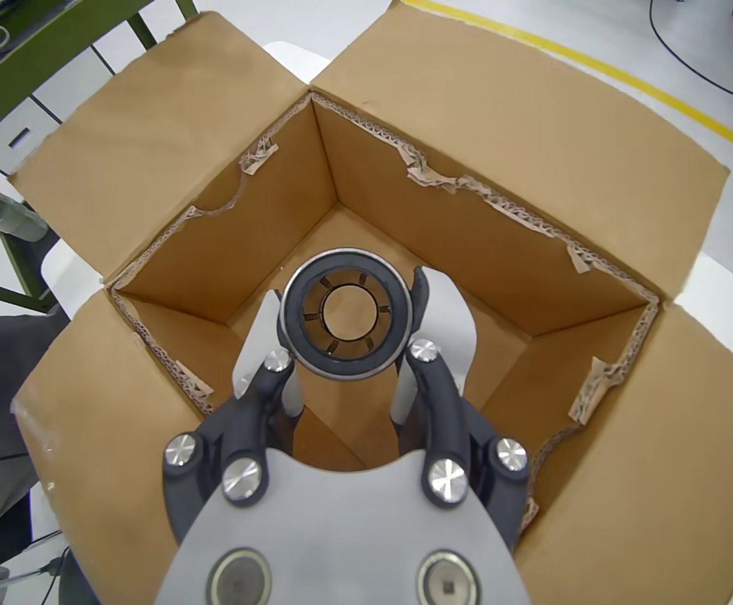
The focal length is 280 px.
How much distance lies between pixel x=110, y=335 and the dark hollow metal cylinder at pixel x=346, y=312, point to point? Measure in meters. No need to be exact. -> 0.21 m
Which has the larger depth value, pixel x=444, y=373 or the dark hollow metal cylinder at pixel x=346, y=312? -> the dark hollow metal cylinder at pixel x=346, y=312
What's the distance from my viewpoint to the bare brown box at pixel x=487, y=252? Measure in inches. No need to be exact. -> 9 in
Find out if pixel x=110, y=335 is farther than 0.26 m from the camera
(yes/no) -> no
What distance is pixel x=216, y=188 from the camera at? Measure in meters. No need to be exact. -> 0.22 m
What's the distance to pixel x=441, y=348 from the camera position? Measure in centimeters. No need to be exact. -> 9 cm
